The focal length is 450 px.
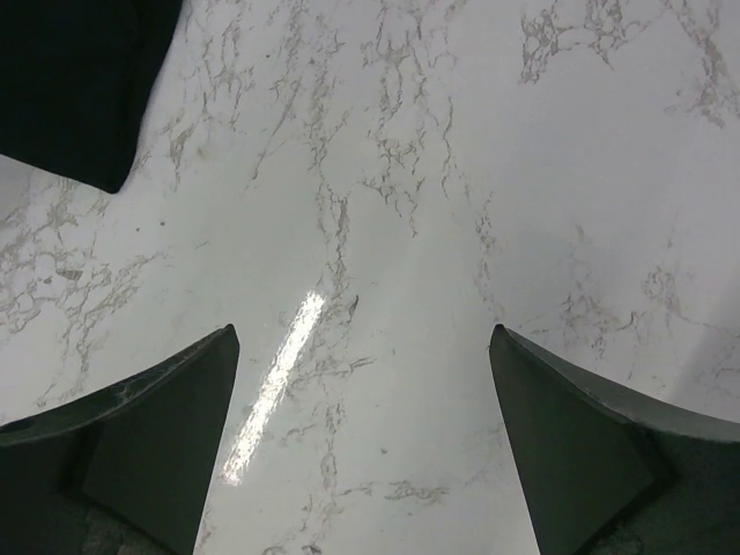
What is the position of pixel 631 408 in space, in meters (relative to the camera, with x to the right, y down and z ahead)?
(0.048, 0.024, 0.082)

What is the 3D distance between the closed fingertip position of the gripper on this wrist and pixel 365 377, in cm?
15.4

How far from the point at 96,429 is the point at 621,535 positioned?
0.090m

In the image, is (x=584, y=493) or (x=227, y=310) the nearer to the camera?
(x=584, y=493)

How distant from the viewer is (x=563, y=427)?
95mm

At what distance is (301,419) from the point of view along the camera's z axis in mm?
304

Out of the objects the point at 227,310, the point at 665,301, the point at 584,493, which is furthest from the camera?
the point at 227,310

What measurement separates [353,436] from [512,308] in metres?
0.131

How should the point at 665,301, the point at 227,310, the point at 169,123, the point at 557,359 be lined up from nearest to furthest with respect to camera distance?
1. the point at 557,359
2. the point at 665,301
3. the point at 227,310
4. the point at 169,123

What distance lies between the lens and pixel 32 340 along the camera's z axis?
1.194ft

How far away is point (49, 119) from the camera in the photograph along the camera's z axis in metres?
0.356

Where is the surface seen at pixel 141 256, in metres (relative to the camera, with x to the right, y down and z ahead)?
(-0.175, -0.017, 0.348)

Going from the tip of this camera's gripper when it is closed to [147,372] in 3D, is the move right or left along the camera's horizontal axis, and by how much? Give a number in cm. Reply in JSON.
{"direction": "left", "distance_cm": 5.0}

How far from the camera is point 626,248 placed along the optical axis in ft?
0.882

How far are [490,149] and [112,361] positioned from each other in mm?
317

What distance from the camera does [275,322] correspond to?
1.037 ft

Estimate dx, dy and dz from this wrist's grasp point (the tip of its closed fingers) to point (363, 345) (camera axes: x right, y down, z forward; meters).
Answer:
(-0.001, 0.023, 0.151)

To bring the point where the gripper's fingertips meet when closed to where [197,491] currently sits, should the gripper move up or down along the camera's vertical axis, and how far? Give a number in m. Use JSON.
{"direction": "down", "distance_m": 0.034}

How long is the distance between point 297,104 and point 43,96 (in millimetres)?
206

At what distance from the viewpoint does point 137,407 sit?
87 millimetres

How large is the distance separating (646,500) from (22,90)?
45.6 centimetres

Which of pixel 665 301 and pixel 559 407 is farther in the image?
pixel 665 301

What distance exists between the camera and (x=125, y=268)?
0.350m

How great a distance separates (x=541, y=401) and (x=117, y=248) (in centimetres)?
34.8

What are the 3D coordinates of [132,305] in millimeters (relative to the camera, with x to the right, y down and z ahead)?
(-181, 21, 345)

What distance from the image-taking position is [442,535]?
0.275m
